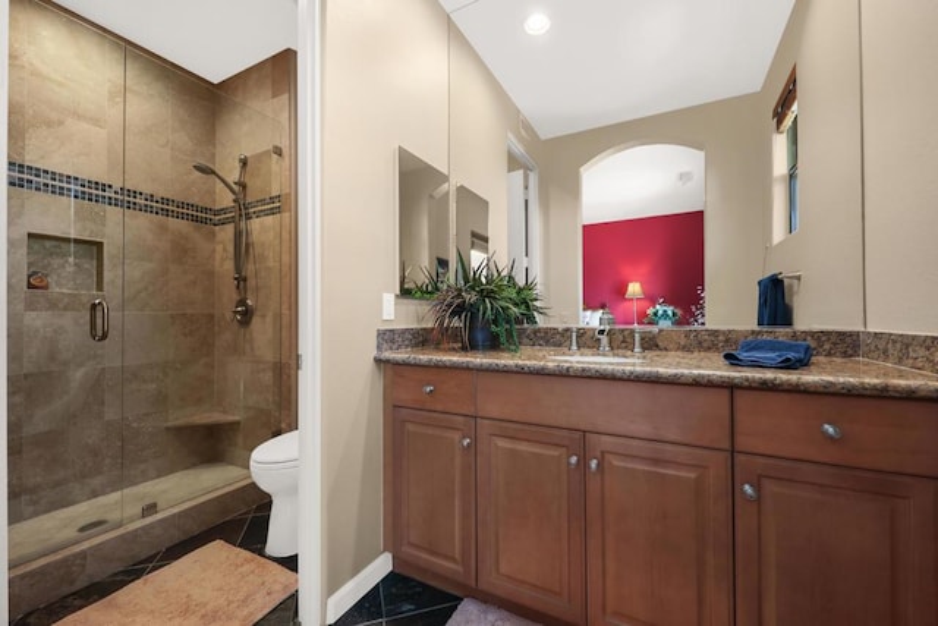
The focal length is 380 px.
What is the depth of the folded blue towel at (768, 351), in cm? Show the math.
Edges: (723, 353), (812, 357)
Real span ≈ 26.1 cm
Span in pixels = √((812 - 723)² + (357 - 353)²) = 89 px
Depth = focal length · real span / span in pixels = 380 · 26.1 / 89 = 111.4 cm
